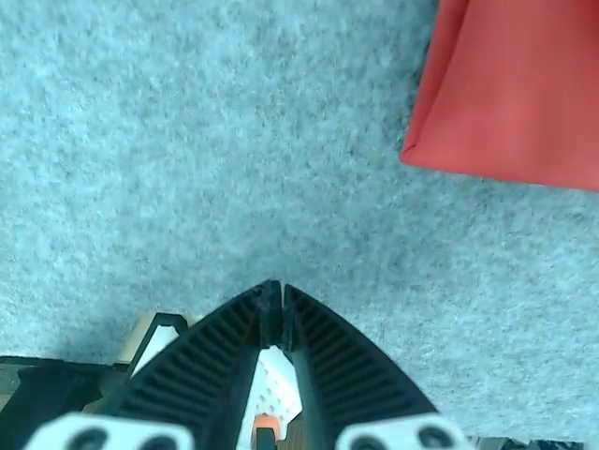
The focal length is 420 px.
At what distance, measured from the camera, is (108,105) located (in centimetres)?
18.1

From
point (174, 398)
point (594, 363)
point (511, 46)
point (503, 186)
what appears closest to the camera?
point (174, 398)

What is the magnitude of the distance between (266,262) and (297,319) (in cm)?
10.6

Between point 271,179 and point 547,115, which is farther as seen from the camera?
point 271,179

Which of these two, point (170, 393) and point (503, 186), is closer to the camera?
point (170, 393)

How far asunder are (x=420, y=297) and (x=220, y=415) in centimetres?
15.8

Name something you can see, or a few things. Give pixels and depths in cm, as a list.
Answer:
- red shirt [524, 94]: 14.9 cm

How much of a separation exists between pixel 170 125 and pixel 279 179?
5.2cm

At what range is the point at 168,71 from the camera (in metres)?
0.171

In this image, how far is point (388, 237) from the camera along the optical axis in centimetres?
20.2

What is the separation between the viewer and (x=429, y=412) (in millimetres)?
79

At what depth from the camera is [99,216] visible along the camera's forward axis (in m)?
0.214

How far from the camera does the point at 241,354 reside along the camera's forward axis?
102 millimetres

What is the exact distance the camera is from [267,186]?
19.4 centimetres

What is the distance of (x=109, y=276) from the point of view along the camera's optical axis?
0.236 metres

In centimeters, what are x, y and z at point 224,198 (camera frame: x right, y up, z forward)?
(-3.4, 1.1, 20.0)

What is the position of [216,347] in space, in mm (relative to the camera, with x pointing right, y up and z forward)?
(-19, -30, 101)

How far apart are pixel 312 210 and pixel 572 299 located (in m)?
0.137
